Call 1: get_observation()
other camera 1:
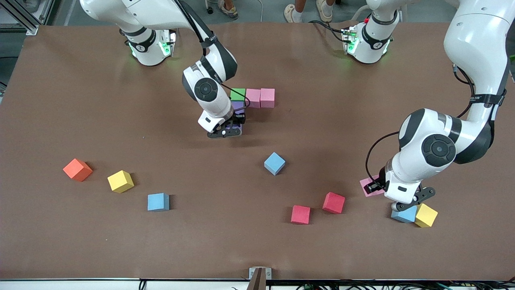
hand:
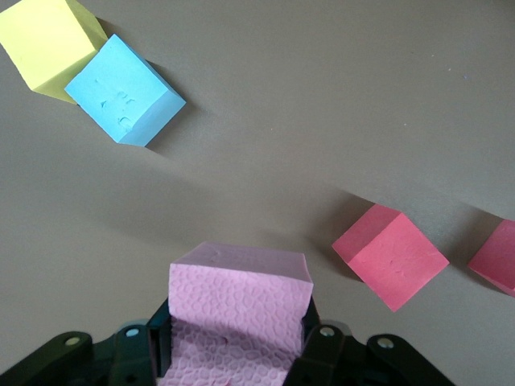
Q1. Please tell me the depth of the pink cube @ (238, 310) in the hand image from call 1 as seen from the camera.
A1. Roughly 4.9 inches from the viewpoint.

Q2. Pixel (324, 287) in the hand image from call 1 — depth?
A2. 12.6 inches from the camera.

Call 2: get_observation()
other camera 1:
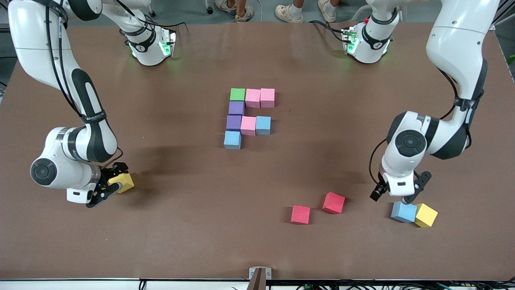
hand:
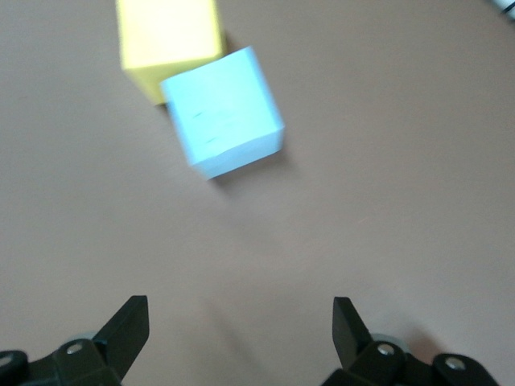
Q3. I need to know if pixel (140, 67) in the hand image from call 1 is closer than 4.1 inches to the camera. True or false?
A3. false

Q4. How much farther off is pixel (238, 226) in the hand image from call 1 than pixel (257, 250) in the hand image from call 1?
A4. Pixel (238, 226) in the hand image from call 1 is 6.0 inches farther back.

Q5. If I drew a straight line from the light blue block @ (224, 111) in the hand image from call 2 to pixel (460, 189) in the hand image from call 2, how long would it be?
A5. Roughly 7.7 inches in a straight line.

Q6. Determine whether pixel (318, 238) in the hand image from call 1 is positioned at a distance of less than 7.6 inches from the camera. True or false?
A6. false

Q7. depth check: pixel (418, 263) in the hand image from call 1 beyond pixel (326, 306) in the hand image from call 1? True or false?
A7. false

